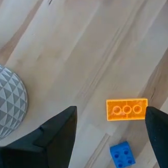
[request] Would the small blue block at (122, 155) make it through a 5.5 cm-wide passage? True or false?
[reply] true
